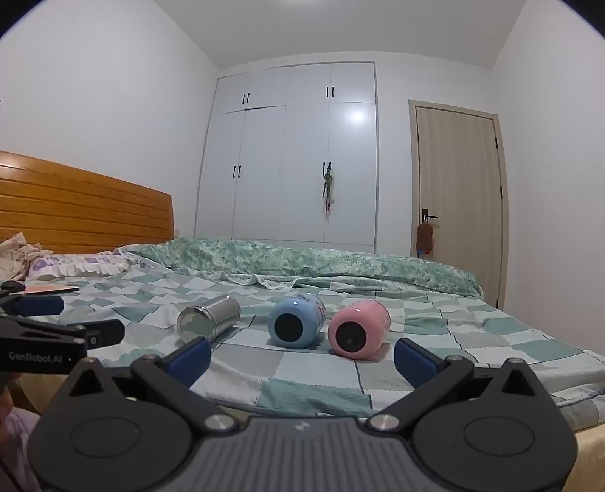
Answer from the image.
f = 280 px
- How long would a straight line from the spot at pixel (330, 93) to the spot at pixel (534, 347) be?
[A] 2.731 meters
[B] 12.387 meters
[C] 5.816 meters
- A
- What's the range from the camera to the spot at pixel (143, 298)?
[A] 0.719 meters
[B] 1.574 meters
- A
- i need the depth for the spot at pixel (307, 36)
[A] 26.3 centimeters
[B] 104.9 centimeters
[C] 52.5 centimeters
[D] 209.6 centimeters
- D
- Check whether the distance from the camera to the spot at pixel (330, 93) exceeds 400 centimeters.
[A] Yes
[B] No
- B
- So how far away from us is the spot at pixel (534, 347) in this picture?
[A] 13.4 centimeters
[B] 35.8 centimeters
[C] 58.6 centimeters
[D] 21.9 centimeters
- B
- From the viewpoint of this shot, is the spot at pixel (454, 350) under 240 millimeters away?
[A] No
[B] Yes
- A
